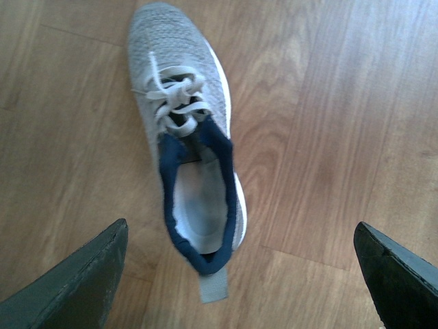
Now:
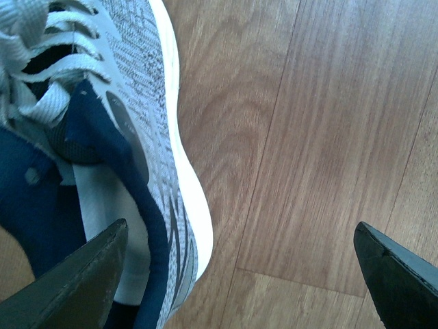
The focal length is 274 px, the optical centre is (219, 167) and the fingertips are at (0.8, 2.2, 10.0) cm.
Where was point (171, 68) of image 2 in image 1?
[227, 109]
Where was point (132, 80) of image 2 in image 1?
[216, 115]
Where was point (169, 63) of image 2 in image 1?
[227, 106]
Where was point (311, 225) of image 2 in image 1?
[312, 216]
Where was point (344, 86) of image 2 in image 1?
[333, 126]
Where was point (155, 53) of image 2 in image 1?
[223, 100]
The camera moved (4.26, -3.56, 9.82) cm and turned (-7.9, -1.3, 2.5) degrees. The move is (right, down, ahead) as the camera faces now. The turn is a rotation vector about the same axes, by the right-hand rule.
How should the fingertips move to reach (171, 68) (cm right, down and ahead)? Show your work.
Match in image 1: (227, 109)
Lens distortion: small
With the camera's turn undone = (227, 109) rotated by (7.9, 1.3, -2.5) degrees = (230, 68)
Disparity in x = 230 - 171 = 59 px
Pixels from centre = 230 - 219 = 11 px
Depth = (focal length * move right - pixels from centre * move ahead) / disparity = (274 * 4.26 - 11 * 9.82) / 59 = (1167.24 - 108.02) / 59 = 1059.22 / 59 = 18.0 cm
Right of the camera = (x - centre x) * depth / focal length = (171 - 219) * 18.0 / 274 = -3.2 cm
Down from the camera = (y - centre y) * depth / focal length = (68 - 167) * 18.0 / 274 = -6.5 cm
From the fingertips = (right, down, depth) - fingertips = (-3.2, -6.5, 18.0) - (0.8, 2.2, 10.0) = (-4.0, -8.7, 8.0) cm
Would the fingertips close on that exact spot? no
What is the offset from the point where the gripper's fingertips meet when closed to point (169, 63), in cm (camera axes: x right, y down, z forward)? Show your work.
Match in image 1: (227, 106)
Lens distortion: small
With the camera's turn undone = (227, 106) rotated by (7.9, 1.3, -2.5) degrees = (230, 64)
Disparity in x = 230 - 169 = 61 px
Pixels from centre = 230 - 219 = 11 px
Depth = (focal length * move right - pixels from centre * move ahead) / disparity = (274 * 4.26 - 11 * 9.82) / 61 = (1167.24 - 108.02) / 61 = 1059.22 / 61 = 17.4 cm
Right of the camera = (x - centre x) * depth / focal length = (169 - 219) * 17.4 / 274 = -3.2 cm
Down from the camera = (y - centre y) * depth / focal length = (63 - 167) * 17.4 / 274 = -6.6 cm
From the fingertips = (right, down, depth) - fingertips = (-3.2, -6.6, 17.4) - (0.8, 2.2, 10.0) = (-4.0, -8.8, 7.4) cm
Would the fingertips close on that exact spot? no
